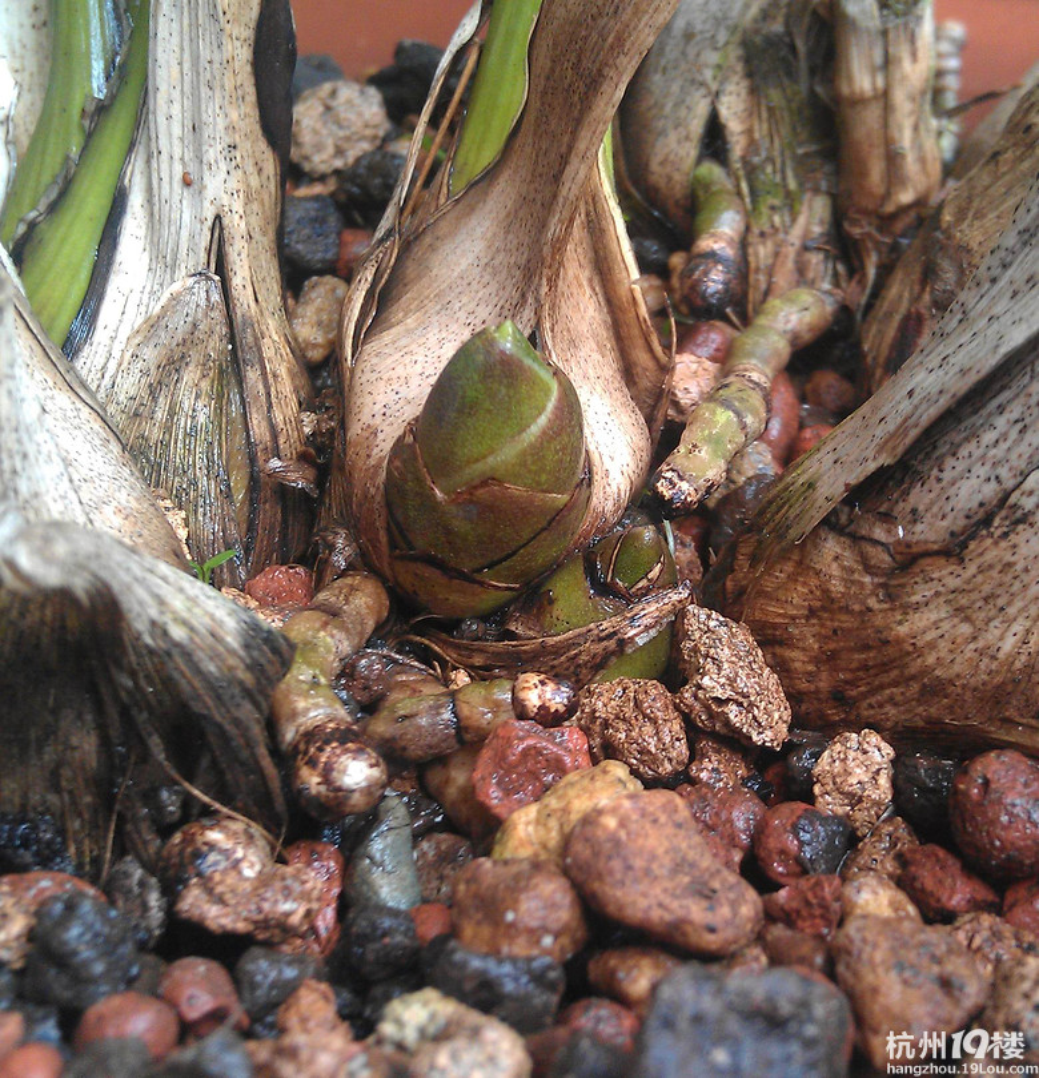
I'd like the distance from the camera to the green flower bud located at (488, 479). 104 mm
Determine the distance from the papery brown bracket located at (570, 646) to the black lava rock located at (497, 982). 36 mm
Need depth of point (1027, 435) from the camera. 100 mm
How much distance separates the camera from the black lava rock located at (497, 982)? 85 mm
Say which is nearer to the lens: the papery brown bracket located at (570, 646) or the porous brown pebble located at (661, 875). the porous brown pebble
